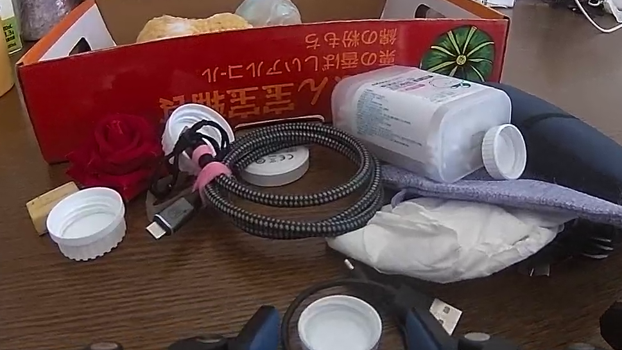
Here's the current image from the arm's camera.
Knock the small white cap at (341, 338) into the crumpled white wrapper: which way does the crumpled white wrapper go on camera, right or left? -> Right.
If a spotlight sweeping sideways lit the crumpled white wrapper first and then the small white cap at (341, 338), which way was it moving, right or left? -> Left.
If a gradient fades the image to black at its top edge, which of the crumpled white wrapper or the small white cap at (341, 338) would be dimmed more? -> The crumpled white wrapper.
